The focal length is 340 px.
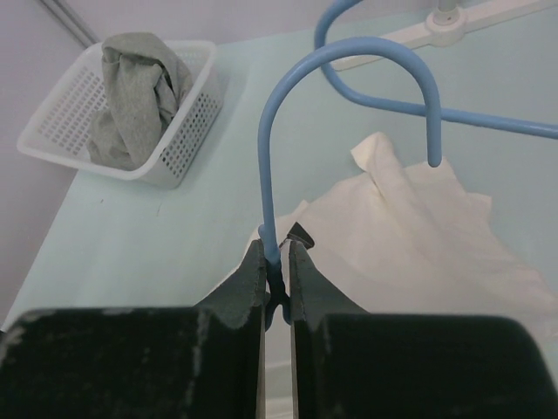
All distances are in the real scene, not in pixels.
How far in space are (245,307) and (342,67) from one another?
1.828 ft

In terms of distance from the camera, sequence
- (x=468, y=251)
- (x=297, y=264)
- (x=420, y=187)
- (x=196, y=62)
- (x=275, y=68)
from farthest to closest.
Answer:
(x=275, y=68), (x=196, y=62), (x=420, y=187), (x=468, y=251), (x=297, y=264)

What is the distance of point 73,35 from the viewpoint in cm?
73.5

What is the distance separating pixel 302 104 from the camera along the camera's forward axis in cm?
56.0

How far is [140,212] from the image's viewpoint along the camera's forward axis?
57.5cm

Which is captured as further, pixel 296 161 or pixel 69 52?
pixel 69 52

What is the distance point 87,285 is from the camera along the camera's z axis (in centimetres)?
54.4

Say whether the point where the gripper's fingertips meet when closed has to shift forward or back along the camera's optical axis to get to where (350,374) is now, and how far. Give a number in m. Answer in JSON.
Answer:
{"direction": "back", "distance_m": 0.111}

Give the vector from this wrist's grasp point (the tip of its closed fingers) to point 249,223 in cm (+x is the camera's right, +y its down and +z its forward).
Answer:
(-4.7, 0.0, 34.3)

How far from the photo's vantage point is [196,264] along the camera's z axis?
49.3 centimetres

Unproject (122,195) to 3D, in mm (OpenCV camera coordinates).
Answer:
(-287, -29, 607)

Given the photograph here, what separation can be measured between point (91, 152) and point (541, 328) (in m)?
0.719

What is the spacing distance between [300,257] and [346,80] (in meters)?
0.496

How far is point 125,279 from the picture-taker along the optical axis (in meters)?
0.523

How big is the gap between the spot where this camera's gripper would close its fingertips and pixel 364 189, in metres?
0.292

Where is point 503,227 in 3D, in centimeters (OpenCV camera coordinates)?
(24.6, 1.7, 37.7)

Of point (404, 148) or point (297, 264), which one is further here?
point (404, 148)

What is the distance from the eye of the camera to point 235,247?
19.01 inches

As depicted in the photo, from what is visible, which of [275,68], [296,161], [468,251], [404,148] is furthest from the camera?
[275,68]

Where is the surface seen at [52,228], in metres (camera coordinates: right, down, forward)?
(-0.430, 0.030, 0.631)

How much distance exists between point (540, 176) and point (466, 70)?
0.629ft

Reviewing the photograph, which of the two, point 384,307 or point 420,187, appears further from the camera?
point 420,187

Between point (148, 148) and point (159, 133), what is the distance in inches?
1.07

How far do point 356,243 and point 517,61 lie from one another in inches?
13.55

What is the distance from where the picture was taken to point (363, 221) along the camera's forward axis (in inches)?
15.94

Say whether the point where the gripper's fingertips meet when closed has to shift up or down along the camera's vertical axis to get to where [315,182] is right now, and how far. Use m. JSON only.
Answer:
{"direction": "up", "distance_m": 0.059}

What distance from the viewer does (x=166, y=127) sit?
51.4 cm
